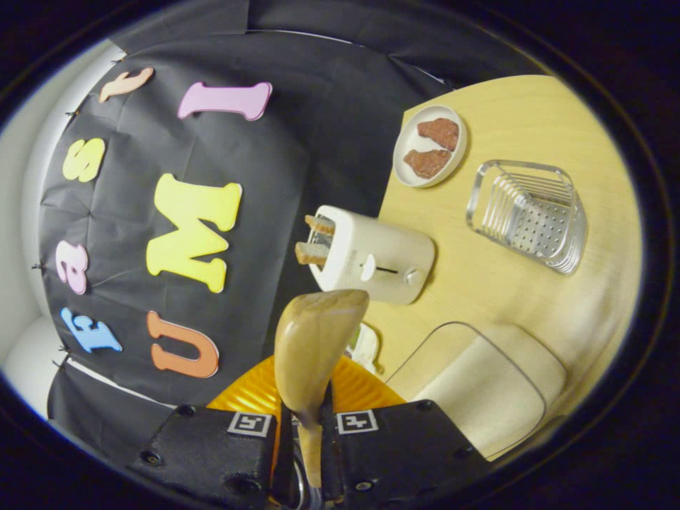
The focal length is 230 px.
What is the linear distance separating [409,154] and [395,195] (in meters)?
0.123

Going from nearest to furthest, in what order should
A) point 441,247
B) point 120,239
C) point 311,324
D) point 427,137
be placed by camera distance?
1. point 311,324
2. point 441,247
3. point 427,137
4. point 120,239

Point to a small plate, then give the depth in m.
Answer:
(431, 145), 0.398 m

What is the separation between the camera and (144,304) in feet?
1.817

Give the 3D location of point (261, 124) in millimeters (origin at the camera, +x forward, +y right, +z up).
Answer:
(513, -202, 422)

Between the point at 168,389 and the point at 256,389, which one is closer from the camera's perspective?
the point at 256,389

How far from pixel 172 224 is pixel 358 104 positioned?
70.6 centimetres

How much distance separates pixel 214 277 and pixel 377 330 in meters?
0.493

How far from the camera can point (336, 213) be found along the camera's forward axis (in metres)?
0.350

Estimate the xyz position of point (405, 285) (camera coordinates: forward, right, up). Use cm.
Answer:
(33.4, 10.1, -5.2)

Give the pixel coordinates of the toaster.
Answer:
(379, 255)

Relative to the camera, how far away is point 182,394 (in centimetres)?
58.3

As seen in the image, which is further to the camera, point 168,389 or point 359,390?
point 168,389

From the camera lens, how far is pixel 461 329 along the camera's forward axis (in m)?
0.271

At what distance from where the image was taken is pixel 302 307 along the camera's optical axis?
0.248 feet

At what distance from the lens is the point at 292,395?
75 mm

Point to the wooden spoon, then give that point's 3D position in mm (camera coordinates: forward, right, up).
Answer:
(313,347), at (74, -8, -37)

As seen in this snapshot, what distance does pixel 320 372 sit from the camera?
0.077 meters

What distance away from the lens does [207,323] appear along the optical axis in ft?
2.036

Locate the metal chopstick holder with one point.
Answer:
(528, 212)

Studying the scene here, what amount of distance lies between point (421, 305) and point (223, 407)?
35.9 cm
